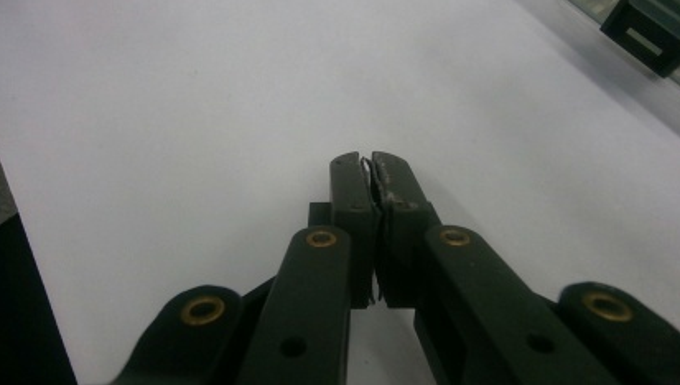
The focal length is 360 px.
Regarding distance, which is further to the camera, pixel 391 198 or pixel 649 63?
pixel 649 63

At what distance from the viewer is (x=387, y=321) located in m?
0.096

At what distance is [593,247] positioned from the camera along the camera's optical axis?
0.336ft

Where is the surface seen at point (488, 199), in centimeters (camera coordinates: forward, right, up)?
(11.0, 4.6, -0.2)

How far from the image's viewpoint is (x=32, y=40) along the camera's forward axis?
0.490 ft

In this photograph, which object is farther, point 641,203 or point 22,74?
point 22,74

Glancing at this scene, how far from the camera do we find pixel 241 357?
5.8cm

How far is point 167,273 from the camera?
0.108 metres

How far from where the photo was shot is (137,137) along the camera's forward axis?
0.417 feet

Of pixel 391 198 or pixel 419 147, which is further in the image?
pixel 419 147

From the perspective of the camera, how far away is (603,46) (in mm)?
128

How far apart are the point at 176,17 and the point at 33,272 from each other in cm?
10.8

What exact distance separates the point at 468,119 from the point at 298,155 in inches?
2.30

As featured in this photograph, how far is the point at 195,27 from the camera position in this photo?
14.4 centimetres

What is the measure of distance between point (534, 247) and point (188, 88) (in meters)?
0.129

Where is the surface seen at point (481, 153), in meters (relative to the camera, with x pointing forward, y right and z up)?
(0.116, 0.046, 0.013)

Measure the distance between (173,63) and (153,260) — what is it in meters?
0.077

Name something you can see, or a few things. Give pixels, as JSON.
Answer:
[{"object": "clear compartment box", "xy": [651, 23]}]
